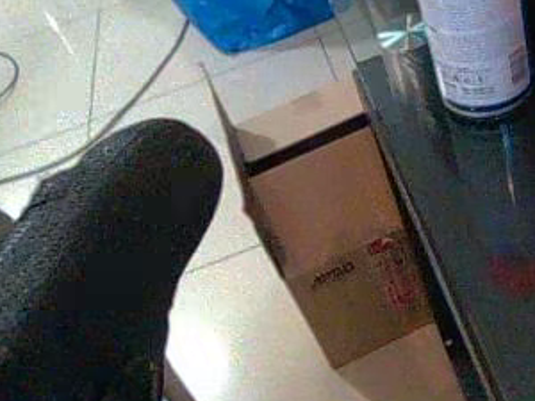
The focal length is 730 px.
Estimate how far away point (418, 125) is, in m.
0.47
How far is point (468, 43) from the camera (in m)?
0.41
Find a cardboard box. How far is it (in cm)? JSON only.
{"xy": [321, 207], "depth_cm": 86.8}
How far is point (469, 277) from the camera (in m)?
0.38
